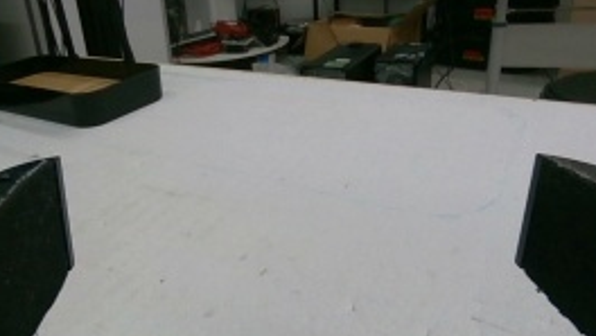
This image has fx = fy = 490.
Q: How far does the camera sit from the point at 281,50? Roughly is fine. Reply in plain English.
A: About 315 cm from the camera.
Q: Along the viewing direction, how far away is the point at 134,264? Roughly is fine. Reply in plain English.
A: Around 22 cm.
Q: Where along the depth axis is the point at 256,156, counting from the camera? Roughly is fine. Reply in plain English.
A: About 33 cm from the camera.
